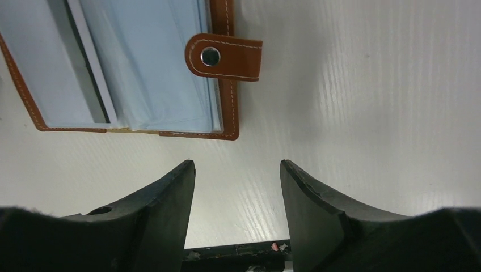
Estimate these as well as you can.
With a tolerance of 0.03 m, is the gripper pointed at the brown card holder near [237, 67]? Nope
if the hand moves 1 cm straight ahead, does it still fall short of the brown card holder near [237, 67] Yep
